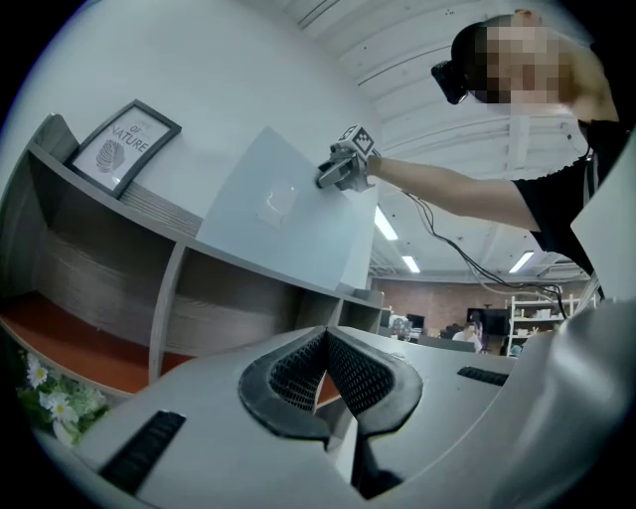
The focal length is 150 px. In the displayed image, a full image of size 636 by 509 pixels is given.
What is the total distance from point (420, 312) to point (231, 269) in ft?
18.187

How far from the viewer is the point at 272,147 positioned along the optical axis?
23.9cm

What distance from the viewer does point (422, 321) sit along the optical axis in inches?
152.18

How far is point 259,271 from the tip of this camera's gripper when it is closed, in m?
0.140

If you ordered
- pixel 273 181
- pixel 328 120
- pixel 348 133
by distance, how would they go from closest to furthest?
pixel 273 181 < pixel 348 133 < pixel 328 120

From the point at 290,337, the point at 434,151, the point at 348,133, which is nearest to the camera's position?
the point at 290,337

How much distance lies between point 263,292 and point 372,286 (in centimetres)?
597.4

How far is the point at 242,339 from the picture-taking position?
0.296m

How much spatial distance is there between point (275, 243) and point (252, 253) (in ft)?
0.150

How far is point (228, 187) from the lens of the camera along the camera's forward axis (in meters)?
0.206

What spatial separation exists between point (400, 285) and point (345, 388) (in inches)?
229.85

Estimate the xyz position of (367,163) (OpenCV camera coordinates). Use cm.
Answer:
(11.4, -22.2, 33.1)

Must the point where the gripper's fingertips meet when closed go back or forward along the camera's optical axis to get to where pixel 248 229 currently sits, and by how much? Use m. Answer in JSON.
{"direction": "forward", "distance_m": 0.125}

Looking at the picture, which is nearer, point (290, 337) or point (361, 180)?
point (290, 337)

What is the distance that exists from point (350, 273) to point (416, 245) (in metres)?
3.416

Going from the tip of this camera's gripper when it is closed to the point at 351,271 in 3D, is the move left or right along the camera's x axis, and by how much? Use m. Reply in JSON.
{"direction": "right", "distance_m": 0.117}

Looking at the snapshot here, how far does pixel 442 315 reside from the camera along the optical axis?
12.137ft

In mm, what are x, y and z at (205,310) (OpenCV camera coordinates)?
(-234, 117, 248)

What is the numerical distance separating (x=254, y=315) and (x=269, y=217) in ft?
0.766

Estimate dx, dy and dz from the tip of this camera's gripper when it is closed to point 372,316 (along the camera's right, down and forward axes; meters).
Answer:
(0.180, 0.180, 0.400)

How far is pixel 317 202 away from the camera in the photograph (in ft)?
1.060

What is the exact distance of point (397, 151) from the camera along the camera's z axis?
1.411m

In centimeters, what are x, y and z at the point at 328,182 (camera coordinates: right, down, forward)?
(1.7, -15.9, 31.8)

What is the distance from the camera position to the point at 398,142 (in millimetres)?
1300

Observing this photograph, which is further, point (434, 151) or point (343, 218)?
point (434, 151)

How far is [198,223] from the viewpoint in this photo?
0.235 meters

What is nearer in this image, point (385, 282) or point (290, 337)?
point (290, 337)
